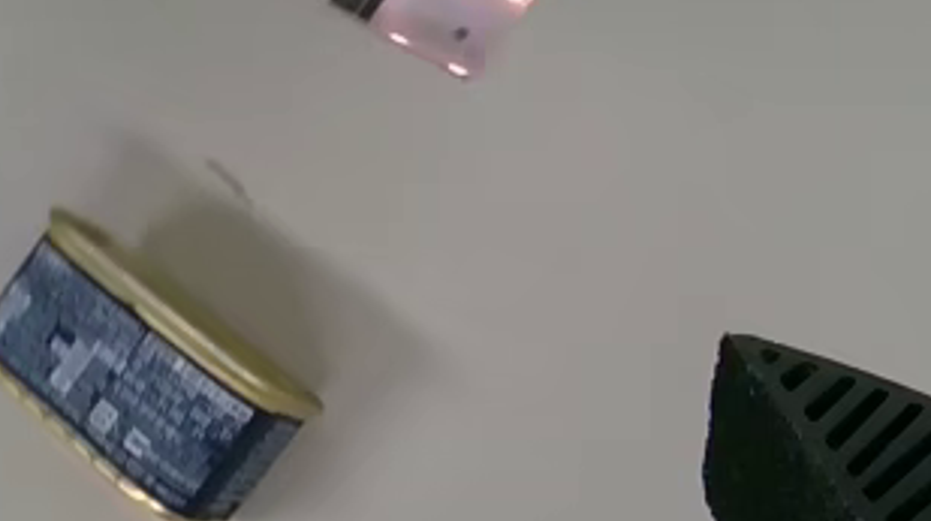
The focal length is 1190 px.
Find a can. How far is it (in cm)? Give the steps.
Pixel: (97, 344)
Endpoints: (14, 278), (261, 476)
Span in the image = sqrt((261 - 14)^2 + (476 - 278)^2) = 317 px
Physical span ≈ 9.5 cm
Distance = focal length * physical span / span in the image = 1190 * 9.5 / 317 = 35.7 cm
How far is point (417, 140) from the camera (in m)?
0.393
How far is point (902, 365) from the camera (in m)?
0.346
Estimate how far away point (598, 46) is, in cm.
38.4
